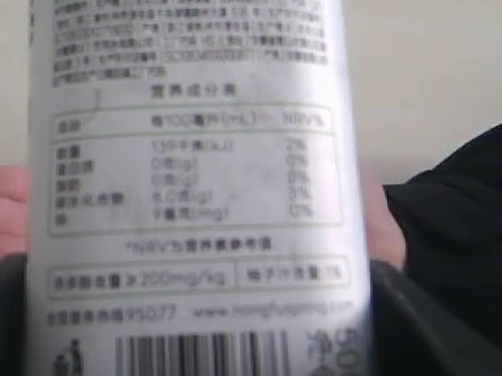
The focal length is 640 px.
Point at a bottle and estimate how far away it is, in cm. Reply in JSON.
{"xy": [198, 340], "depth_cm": 9.8}
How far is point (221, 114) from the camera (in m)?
0.107
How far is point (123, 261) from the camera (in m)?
0.101
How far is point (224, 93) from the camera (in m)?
0.108
